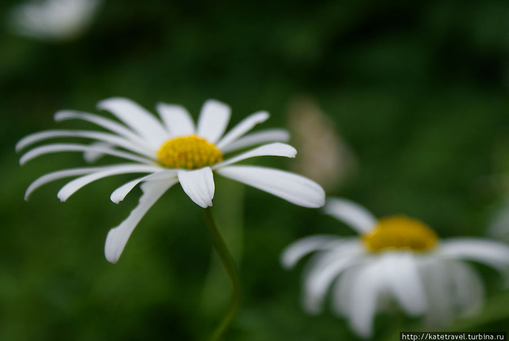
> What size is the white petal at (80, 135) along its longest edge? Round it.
Best guess, 1 inch.
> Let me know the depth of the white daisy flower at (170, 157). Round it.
Its depth is about 6 inches.
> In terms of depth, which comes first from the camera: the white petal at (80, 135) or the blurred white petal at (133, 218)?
The blurred white petal is nearer the lens.
